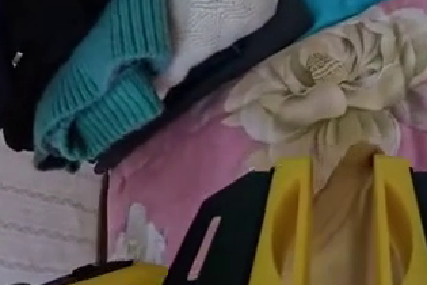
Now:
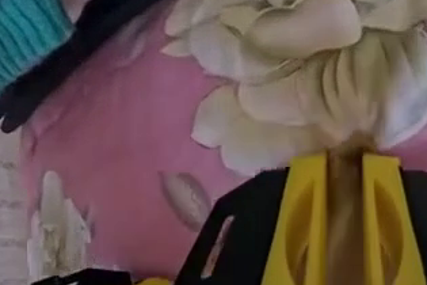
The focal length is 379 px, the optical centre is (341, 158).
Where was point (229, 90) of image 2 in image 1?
[263, 149]
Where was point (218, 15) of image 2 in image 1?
[259, 100]
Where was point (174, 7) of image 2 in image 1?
[230, 92]
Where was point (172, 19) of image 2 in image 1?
[229, 100]
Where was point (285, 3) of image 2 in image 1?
[300, 91]
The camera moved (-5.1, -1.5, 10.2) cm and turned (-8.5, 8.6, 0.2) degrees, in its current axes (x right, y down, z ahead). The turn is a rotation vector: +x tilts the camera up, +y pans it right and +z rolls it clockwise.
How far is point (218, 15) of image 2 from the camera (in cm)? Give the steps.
Same point in image 1: (259, 100)
Lens distortion: too large to triangulate
Depth ≈ 22.1 cm
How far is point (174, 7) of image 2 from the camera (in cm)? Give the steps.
Same point in image 1: (230, 92)
Lens distortion: too large to triangulate
Depth ≈ 23.7 cm
